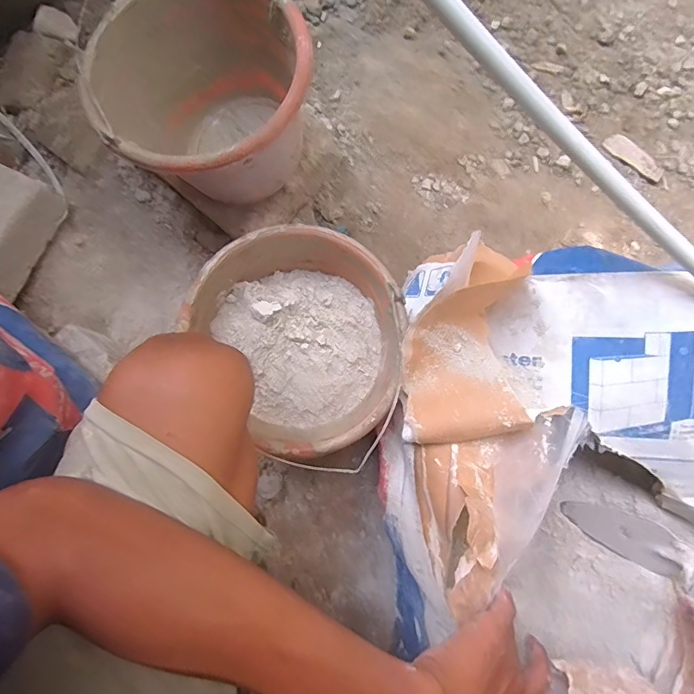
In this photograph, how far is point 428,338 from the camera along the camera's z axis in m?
0.490

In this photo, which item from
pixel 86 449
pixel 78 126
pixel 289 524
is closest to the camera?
pixel 86 449

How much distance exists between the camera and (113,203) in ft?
2.267

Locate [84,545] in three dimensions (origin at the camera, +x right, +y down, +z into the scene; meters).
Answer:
(-0.142, 0.107, 0.257)

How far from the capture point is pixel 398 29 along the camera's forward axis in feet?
2.576

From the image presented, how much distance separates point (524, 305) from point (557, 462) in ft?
0.543

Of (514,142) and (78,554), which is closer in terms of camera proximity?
(78,554)

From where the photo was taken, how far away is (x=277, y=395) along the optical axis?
523 millimetres

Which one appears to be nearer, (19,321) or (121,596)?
(121,596)

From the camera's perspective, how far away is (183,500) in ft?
1.023

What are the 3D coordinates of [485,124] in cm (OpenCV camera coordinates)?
(22.5, -36.0, 73.7)

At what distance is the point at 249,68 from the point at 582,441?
60.8cm

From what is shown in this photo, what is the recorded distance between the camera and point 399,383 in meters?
0.491

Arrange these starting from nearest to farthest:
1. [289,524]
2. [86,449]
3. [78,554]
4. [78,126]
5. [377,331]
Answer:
[78,554]
[86,449]
[377,331]
[289,524]
[78,126]

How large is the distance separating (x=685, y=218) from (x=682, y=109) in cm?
20.2

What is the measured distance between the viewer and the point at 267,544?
1.291 ft

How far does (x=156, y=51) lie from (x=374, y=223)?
346 mm

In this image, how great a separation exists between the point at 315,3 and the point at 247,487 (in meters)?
0.845

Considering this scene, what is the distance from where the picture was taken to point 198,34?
1.891 feet

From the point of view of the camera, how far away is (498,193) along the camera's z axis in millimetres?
680

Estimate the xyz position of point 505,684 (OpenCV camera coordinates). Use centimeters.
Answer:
(11.5, 24.3, 33.9)

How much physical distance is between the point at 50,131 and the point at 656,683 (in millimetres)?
1083

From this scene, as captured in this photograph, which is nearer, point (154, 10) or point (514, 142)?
point (154, 10)
